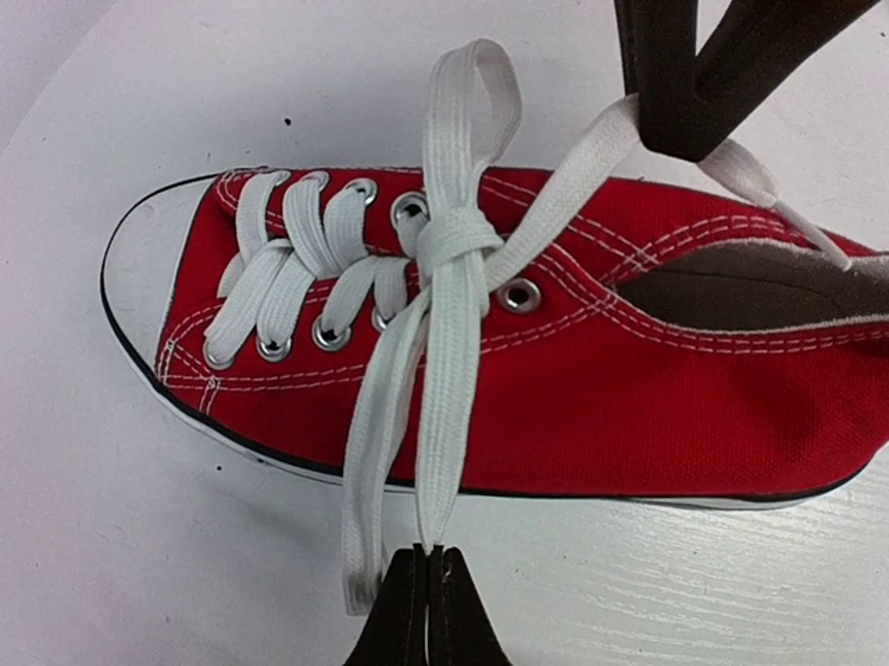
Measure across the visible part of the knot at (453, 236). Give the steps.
True span ≈ 1.5 cm
Endpoints: (417, 254), (488, 220)
Apparent span = sqrt((488 - 417)^2 + (254 - 220)^2) = 79 px
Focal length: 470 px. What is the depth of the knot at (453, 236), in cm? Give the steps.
Depth = focal length * true span / apparent span = 470 * 1.5 / 79 = 8.9 cm
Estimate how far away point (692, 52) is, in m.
0.066
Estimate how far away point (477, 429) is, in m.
0.101
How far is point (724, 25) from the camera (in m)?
0.071
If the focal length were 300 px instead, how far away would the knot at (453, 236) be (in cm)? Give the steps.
Depth = focal length * true span / apparent span = 300 * 1.5 / 79 = 5.7 cm
